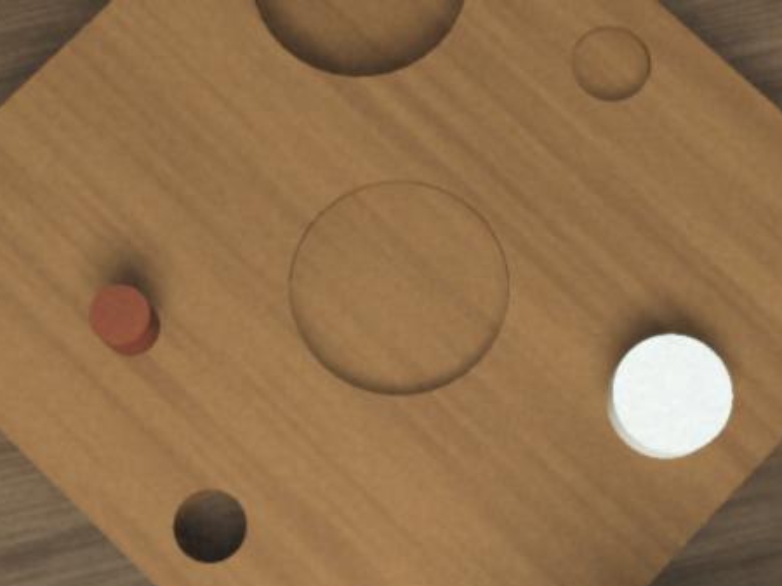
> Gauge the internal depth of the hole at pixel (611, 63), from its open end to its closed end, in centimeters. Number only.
0.4
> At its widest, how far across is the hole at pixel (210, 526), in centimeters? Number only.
1.7
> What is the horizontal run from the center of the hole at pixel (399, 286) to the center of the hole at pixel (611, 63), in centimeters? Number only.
7.5
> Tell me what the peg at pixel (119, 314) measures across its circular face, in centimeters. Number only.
1.4
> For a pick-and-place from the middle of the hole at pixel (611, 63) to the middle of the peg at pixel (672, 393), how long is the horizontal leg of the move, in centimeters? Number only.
8.2
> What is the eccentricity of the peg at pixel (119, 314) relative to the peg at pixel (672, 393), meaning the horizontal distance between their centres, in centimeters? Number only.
12.5
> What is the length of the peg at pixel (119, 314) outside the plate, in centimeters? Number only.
1.6
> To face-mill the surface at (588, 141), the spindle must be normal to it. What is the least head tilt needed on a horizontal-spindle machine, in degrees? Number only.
90
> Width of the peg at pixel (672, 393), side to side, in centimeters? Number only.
2.7
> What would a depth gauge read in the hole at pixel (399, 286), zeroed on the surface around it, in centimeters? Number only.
0.3
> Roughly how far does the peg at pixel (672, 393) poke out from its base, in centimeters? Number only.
1.2
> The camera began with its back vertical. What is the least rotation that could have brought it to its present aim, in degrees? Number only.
78
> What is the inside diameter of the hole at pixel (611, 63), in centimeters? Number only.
1.9
